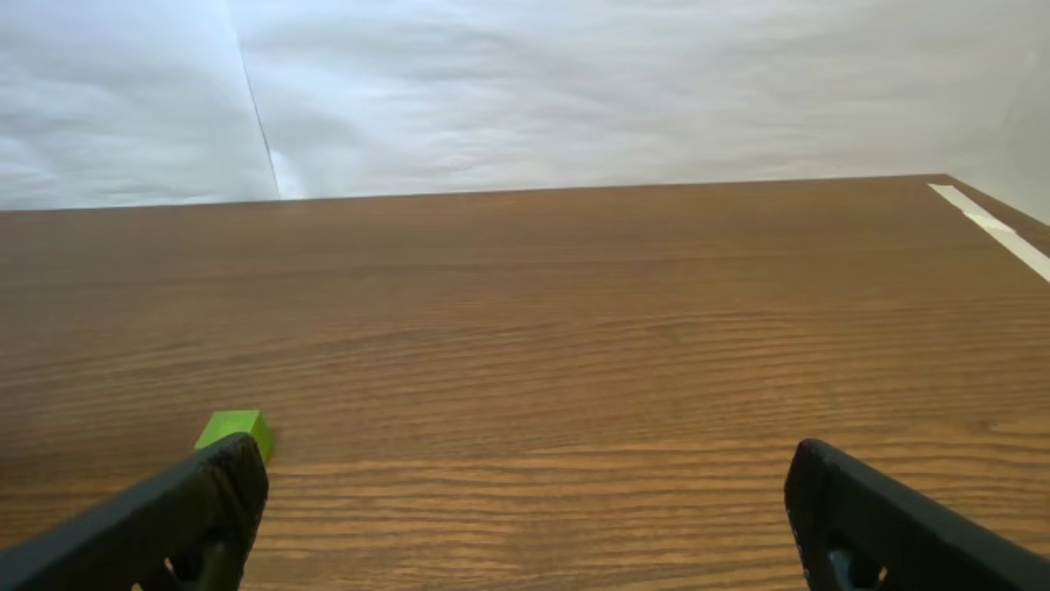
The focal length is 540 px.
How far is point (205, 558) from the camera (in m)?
0.086
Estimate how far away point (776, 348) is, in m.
0.385
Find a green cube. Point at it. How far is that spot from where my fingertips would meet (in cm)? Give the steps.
Where the fingertips would meet: at (524, 466), depth ≈ 9.9 cm
Green cube: at (232, 421), depth ≈ 30.5 cm
Ahead = object depth - fingertip depth = 30.5 - 9.9 = 20.6 cm
Right of the fingertips ≈ -16.6 cm
Down from the fingertips ≈ 3.8 cm
Total distance = √(ahead² + right² + down²) = √(20.6² + (-16.6)² + 3.8²) = 26.7 cm
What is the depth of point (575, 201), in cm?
60.4
